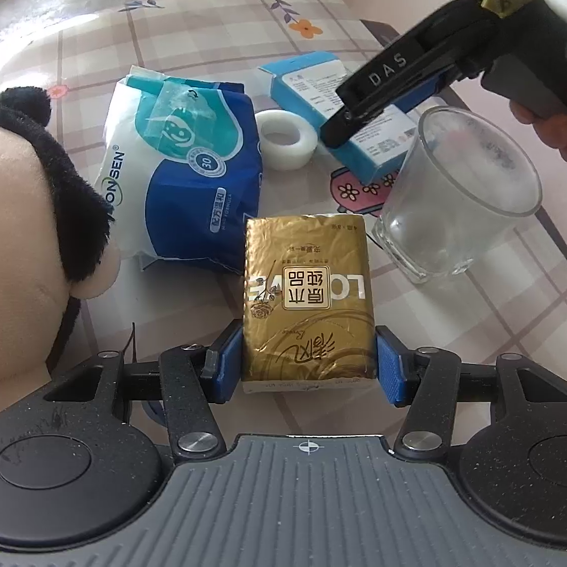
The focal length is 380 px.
Q: How wide is the gold tissue pack where the fingers would close on it? Use a full sentence.
A: A grasp on the gold tissue pack requires a jaw opening of about 1.7 in.
Q: how far between the gold tissue pack @ (308, 283) and the plush doll @ (7, 235)
Use a full sentence.
A: The vector from the gold tissue pack @ (308, 283) to the plush doll @ (7, 235) has a length of 3.8 in.
Q: So how far away from us is the gold tissue pack in this picture? Use a full sentence.
A: The gold tissue pack appears at a camera distance of 4.9 in.
Q: How long is the gold tissue pack from one end to the other? Use a full sentence.
A: The real-world length of the gold tissue pack comes to approximately 2.3 in.
